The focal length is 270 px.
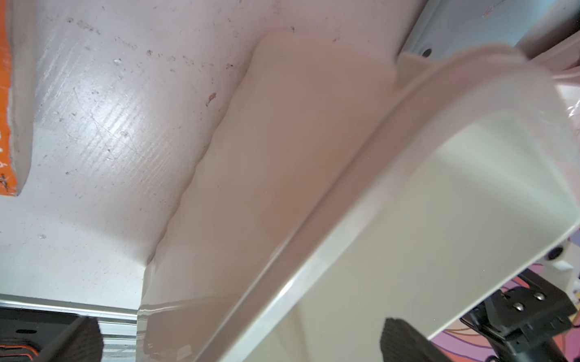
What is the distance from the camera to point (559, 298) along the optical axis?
0.313 m

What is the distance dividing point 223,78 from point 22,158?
0.120 m

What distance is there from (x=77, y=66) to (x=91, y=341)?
139mm

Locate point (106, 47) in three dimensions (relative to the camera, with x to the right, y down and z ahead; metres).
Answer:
(-0.103, -0.071, 0.142)

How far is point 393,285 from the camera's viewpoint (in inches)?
10.00

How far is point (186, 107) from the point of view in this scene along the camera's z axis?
0.183m

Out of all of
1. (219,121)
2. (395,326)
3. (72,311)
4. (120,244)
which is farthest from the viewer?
(72,311)

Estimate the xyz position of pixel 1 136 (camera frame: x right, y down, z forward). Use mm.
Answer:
(-122, -18, 100)

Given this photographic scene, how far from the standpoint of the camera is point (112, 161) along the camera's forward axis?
0.593ft

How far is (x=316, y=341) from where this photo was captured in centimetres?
30.3

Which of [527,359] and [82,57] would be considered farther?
[527,359]

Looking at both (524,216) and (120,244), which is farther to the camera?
(120,244)

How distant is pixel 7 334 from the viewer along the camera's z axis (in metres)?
0.214

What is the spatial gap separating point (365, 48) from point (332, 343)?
265 mm

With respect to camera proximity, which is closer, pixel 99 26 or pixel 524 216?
pixel 99 26

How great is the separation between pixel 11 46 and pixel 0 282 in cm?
21.6

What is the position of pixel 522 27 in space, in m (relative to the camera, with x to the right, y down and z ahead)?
(0.194, -0.122, 0.259)

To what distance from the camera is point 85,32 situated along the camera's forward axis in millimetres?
134

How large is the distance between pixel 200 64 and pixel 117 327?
294 mm

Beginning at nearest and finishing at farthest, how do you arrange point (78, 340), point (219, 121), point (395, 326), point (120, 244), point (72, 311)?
point (78, 340) < point (395, 326) < point (219, 121) < point (120, 244) < point (72, 311)

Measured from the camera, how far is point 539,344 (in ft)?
1.067

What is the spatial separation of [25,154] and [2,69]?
48 mm

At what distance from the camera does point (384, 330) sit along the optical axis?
0.333ft
